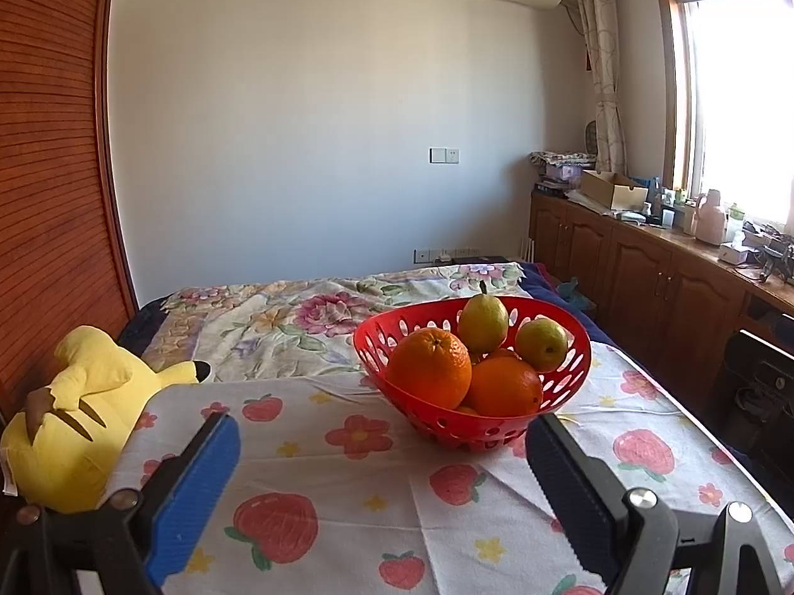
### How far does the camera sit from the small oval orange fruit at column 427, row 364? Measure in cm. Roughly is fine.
32 centimetres

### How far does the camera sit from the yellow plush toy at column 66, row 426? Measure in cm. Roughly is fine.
42 centimetres

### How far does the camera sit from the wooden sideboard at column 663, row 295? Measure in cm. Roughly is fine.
130 centimetres

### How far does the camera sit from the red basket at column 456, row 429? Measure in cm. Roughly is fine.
31 centimetres

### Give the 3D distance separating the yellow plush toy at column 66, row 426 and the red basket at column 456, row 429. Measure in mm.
561 millimetres

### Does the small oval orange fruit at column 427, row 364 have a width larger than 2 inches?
yes

